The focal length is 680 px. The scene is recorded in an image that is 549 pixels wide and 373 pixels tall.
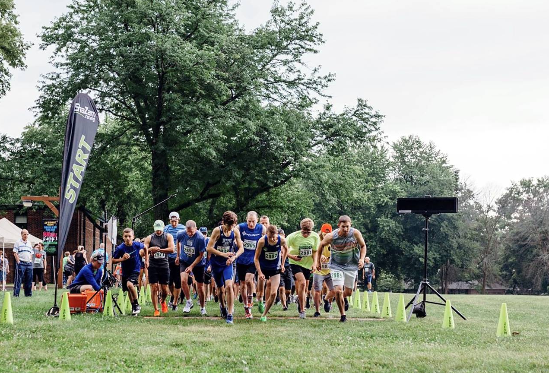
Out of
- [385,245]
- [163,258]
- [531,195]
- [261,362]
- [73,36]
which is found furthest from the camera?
[531,195]

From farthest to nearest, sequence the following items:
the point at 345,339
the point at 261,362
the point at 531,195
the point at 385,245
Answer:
1. the point at 531,195
2. the point at 385,245
3. the point at 345,339
4. the point at 261,362

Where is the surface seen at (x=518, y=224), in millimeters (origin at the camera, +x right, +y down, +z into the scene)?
(26010, 4041, 73273)

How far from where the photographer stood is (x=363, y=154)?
68.4 metres

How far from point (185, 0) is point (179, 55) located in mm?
4066

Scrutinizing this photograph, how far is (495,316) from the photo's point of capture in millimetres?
15675

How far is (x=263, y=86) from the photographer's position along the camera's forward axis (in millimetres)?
32406

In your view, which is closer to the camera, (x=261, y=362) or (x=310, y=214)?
(x=261, y=362)

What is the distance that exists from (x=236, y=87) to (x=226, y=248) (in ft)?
65.0

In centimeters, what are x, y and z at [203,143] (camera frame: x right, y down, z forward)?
(-294, -179, 2808)

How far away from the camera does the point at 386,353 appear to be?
8.16 metres

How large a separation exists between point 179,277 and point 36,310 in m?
3.10

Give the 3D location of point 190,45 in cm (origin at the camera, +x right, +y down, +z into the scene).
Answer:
(-348, -581, 2818)

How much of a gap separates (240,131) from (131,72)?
5.59 m

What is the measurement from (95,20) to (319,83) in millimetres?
11922

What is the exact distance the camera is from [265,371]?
694 centimetres

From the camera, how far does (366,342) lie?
30.3 ft

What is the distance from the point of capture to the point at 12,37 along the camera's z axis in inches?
1162

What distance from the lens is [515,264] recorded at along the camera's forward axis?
244 feet

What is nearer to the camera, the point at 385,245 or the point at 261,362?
the point at 261,362

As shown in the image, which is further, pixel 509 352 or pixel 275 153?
pixel 275 153

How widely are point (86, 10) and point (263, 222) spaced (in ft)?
65.4

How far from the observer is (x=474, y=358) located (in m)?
7.89
